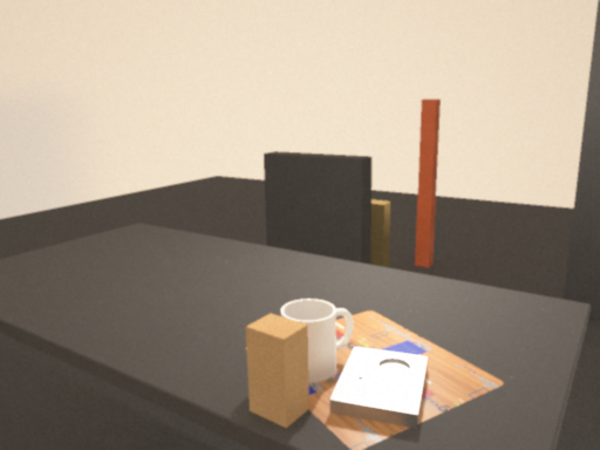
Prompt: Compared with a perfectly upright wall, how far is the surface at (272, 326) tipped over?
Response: Approximately 90 degrees.

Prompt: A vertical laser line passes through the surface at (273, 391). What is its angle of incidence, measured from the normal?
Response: Approximately 90 degrees.

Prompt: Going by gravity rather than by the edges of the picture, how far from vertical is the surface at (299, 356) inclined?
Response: Approximately 0 degrees.

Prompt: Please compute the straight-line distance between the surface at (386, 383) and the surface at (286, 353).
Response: Approximately 154mm.

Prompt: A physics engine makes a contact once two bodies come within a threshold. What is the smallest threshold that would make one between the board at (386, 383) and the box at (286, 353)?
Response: Approximately 26mm.

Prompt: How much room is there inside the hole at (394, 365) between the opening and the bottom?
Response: Approximately 6mm.

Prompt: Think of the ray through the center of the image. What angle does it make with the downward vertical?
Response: Approximately 76 degrees.

